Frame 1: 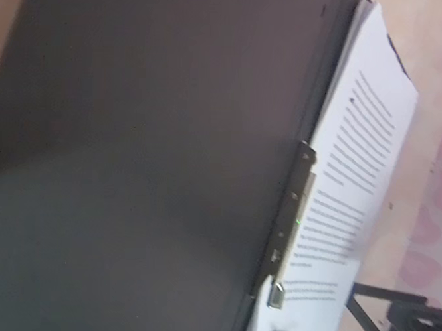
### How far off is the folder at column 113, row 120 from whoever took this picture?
Roughly 13.2 centimeters.

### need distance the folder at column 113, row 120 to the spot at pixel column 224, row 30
Roughly 6.5 centimeters.

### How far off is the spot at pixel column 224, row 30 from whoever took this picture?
Roughly 17.6 centimeters.

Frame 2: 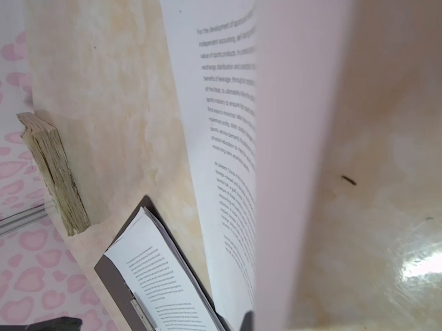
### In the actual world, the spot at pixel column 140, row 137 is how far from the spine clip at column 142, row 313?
Roughly 32.0 centimeters.

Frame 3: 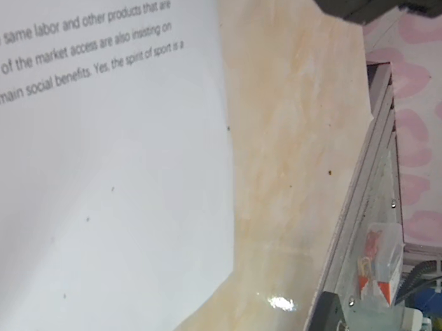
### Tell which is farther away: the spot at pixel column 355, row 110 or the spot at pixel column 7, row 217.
The spot at pixel column 355, row 110.

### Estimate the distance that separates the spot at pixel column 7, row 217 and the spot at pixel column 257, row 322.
Roughly 18.5 centimeters.

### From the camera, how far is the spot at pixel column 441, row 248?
Roughly 65.2 centimeters.

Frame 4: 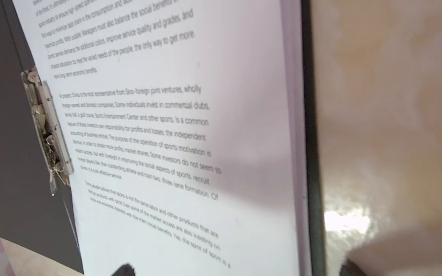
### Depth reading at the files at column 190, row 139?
Roughly 11.8 centimeters.

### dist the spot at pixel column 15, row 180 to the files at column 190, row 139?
Roughly 28.4 centimeters.

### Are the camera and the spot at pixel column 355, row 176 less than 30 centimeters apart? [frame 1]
No.

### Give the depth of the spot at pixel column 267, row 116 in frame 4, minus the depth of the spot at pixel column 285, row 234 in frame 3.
-18.2 centimeters.

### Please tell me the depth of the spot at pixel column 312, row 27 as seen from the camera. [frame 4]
Roughly 7.5 centimeters.

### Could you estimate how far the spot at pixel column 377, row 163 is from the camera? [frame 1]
Roughly 49.3 centimeters.

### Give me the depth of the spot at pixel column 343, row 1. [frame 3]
Roughly 19.4 centimeters.

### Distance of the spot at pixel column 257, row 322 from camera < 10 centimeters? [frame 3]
No.

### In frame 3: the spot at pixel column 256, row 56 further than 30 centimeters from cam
No.

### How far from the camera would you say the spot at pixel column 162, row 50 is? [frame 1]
Roughly 14.2 centimeters.

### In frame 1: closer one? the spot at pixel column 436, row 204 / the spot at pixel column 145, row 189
The spot at pixel column 145, row 189.

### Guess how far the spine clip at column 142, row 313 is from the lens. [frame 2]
Roughly 44.0 centimeters.

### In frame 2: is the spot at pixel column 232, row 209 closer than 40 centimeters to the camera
Yes.

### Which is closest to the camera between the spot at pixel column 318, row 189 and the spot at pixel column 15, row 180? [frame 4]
The spot at pixel column 318, row 189.

